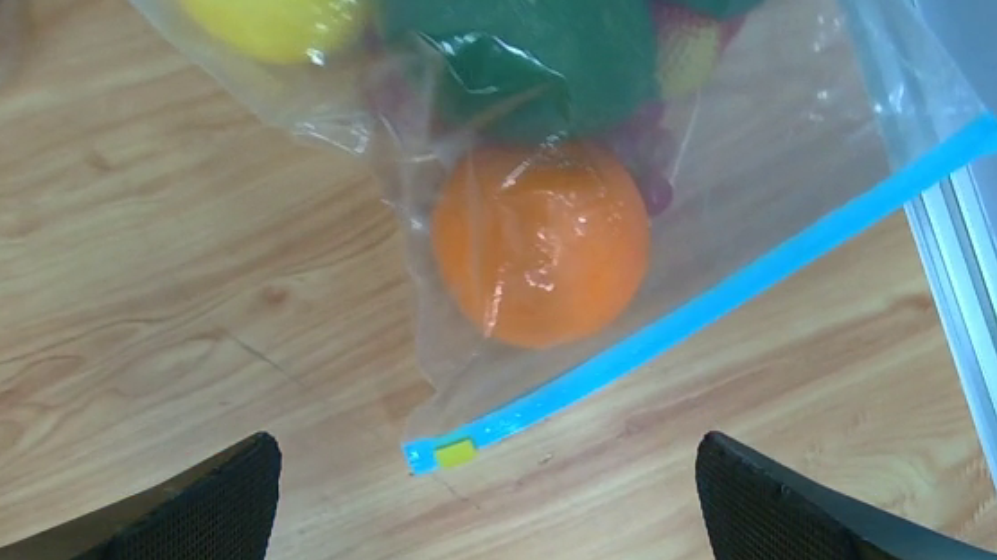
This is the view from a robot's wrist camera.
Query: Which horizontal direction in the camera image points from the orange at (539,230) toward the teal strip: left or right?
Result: Right.
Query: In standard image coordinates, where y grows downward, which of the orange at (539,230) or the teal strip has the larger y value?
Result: The orange.
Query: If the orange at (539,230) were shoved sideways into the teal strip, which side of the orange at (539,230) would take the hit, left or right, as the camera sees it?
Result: Right.
